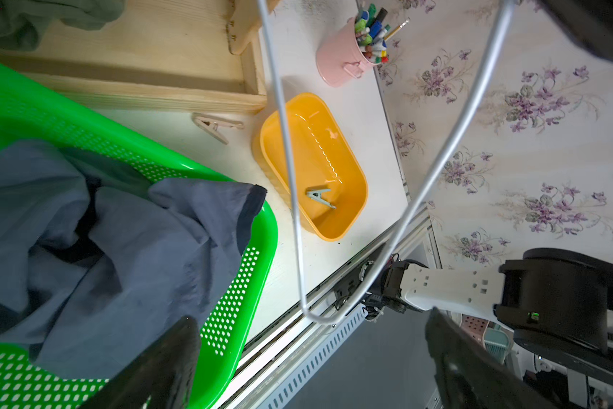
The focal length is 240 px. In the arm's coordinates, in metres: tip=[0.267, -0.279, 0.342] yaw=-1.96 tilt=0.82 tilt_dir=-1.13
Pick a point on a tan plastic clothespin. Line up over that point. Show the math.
Tan plastic clothespin: at (209, 123)
Where the gripper would land: (196, 253)
Offset right in the image ≈ 0.025 m
Offset up in the image ≈ 0.176 m
Image right, in the arm's axes = (cos(yaw), sin(yaw)) = (cos(-1.96), sin(-1.96)) = (-0.379, -0.925)
Image up, in the arm's axes = (-sin(yaw), cos(yaw)) = (0.925, -0.379)
Move = offset right × image right + offset up × image up = 0.025 × (-0.379, -0.925) + 0.176 × (0.925, -0.379) = (0.153, -0.090) m
Goal = tip + move = (0.267, -0.279) + (0.153, -0.090) = (0.420, -0.369) m
Length of the move = √(0.153² + (-0.090)²) = 0.178 m
Lined up to begin with (within 0.02 m)? 0.178 ≥ 0.02, so no
